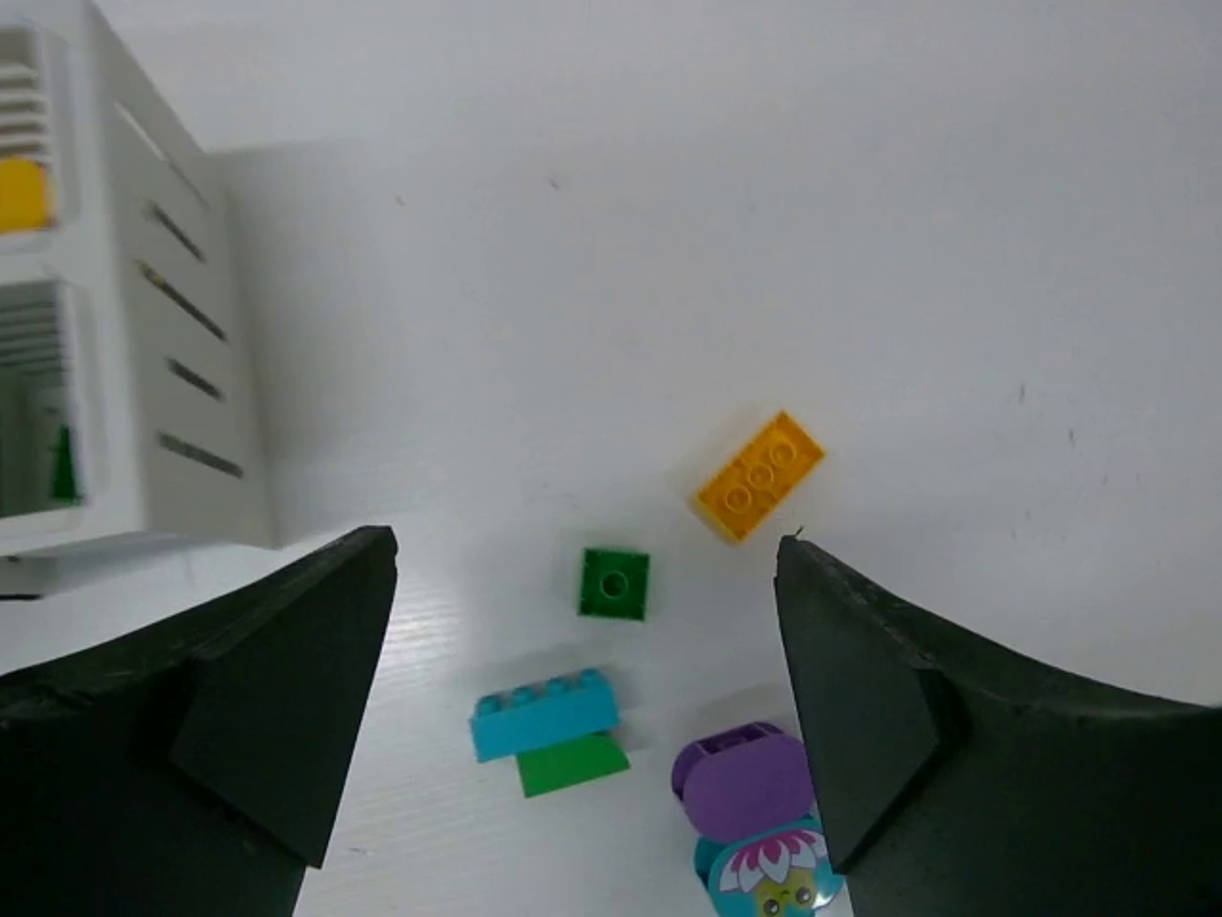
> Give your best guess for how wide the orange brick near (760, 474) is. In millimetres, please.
Approximately 31 mm.
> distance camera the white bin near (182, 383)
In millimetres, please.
Approximately 277 mm.
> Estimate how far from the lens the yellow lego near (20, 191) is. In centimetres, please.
Approximately 28.8 cm.
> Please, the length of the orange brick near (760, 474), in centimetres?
Approximately 6.7 cm.
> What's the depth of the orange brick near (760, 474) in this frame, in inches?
Approximately 14.4 in.
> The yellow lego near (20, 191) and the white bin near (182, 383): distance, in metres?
Approximately 0.103 m.
